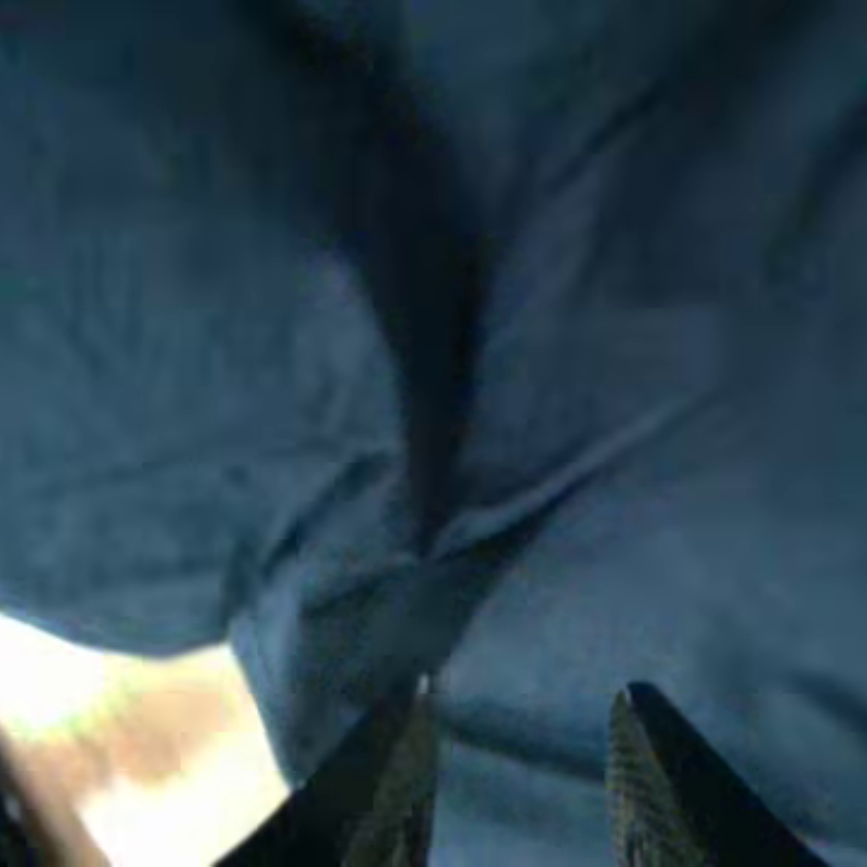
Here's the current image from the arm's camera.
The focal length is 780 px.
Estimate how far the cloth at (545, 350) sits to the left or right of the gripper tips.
right by 0.5 centimetres
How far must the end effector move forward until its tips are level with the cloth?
9.7 centimetres
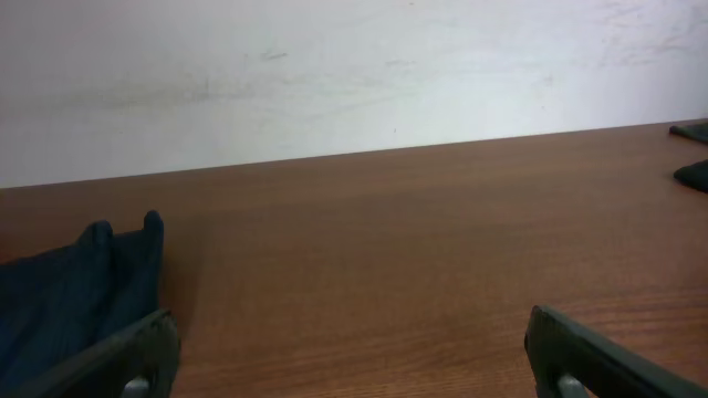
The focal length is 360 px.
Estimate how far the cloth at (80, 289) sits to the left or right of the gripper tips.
left by 24.4 centimetres
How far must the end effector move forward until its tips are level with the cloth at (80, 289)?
17.7 centimetres
